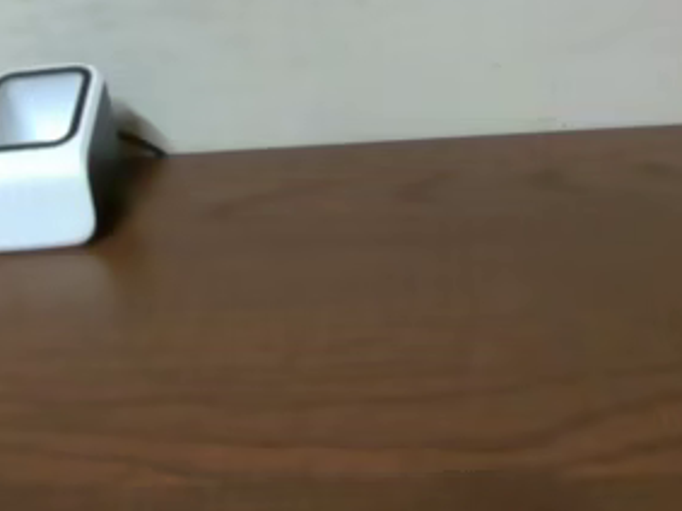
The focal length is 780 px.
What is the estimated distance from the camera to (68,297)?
0.463 meters

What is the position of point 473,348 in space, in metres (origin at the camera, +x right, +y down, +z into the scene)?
(0.066, 0.046, 0.391)

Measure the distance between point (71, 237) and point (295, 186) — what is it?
0.518 feet

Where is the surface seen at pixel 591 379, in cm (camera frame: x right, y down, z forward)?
(11.6, 5.8, 36.3)

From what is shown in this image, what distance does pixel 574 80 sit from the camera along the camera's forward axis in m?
0.589

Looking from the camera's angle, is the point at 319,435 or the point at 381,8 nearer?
the point at 319,435

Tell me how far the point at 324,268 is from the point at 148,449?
0.161 meters

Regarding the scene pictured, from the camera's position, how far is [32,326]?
0.439 m

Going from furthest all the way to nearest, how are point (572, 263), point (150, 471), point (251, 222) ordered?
point (251, 222) → point (572, 263) → point (150, 471)

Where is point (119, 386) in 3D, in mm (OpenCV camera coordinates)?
(-110, 65, 387)

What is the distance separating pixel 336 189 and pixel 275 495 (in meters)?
0.277

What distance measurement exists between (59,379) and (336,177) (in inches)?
10.08

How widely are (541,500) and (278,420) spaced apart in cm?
12.1

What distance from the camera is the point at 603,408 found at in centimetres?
34.6

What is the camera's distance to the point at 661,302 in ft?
1.346

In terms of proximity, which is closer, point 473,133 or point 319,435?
point 319,435

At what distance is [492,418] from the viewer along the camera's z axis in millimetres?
347

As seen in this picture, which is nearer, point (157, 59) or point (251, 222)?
point (251, 222)

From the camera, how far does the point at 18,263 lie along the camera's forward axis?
0.503 metres

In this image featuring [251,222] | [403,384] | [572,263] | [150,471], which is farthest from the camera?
[251,222]

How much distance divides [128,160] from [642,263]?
0.400 m

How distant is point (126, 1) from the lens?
0.574 m

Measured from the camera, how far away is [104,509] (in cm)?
32.0
